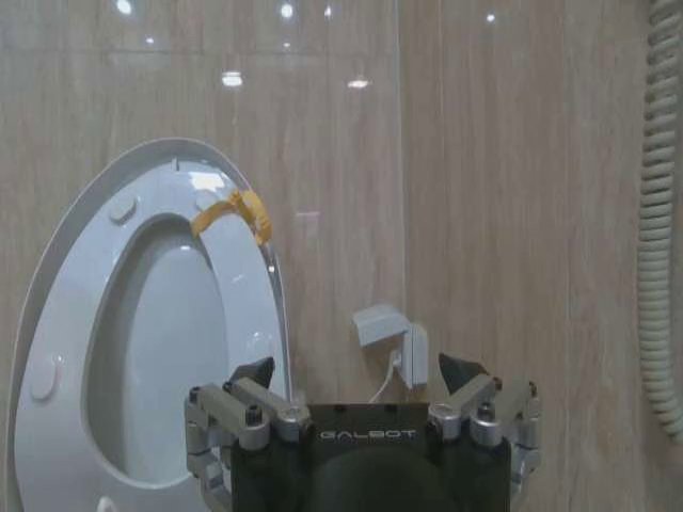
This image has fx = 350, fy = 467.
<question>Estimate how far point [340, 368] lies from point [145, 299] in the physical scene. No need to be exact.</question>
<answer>Roughly 47 cm in a straight line.</answer>
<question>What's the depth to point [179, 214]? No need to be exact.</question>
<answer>Close to 55 cm.</answer>
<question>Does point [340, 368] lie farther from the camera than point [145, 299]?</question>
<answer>Yep</answer>
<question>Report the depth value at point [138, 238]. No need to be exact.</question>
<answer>It's 54 cm away.</answer>
